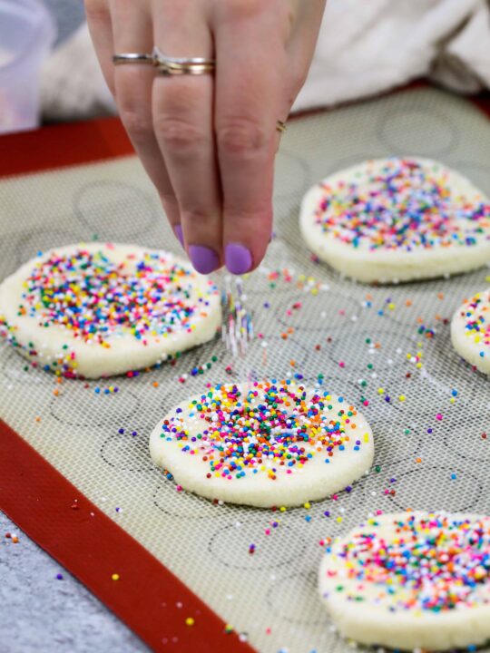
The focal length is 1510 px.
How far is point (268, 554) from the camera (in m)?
0.50
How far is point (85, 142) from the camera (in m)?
0.70
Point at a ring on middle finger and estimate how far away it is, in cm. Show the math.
Position in the image: (181, 64)
Edge pixels: (153, 61), (214, 67)
Span in the image = √((214 - 153)² + (67 - 61)²) = 61 px
Real span ≈ 1.7 cm
Distance = focal length × real span / span in the image = 1510 × 1.7 / 61 = 42.1 cm
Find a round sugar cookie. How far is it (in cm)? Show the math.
Position in the image: (264, 444)
Edge pixels: (150, 443), (373, 446)
Span in the image = √((373 - 150)² + (446 - 443)²) = 223 px
Real span ≈ 7.8 cm
Distance = focal length × real span / span in the image = 1510 × 7.8 / 223 = 52.8 cm
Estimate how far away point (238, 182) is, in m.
0.44
